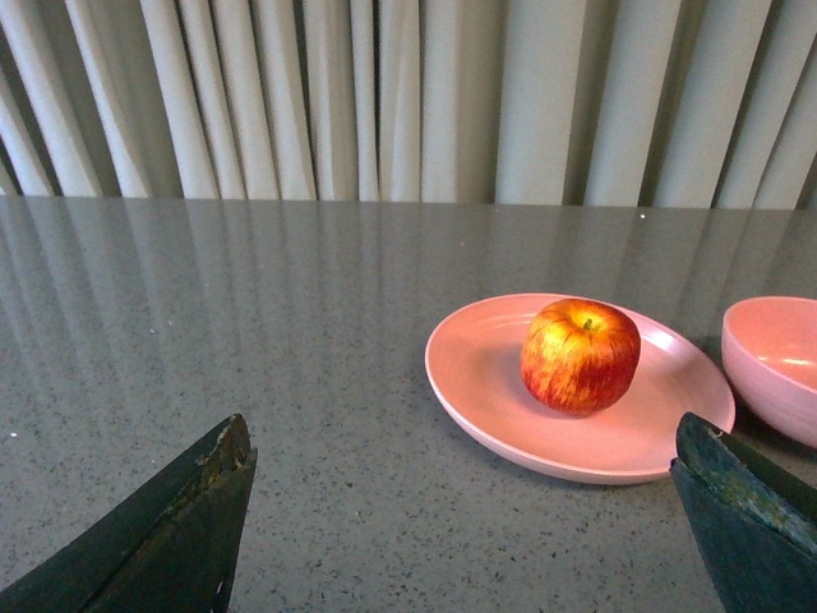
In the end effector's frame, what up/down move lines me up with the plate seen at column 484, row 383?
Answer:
down by 5.9 inches
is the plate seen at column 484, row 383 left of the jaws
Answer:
no
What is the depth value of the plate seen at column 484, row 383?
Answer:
~14.0 inches
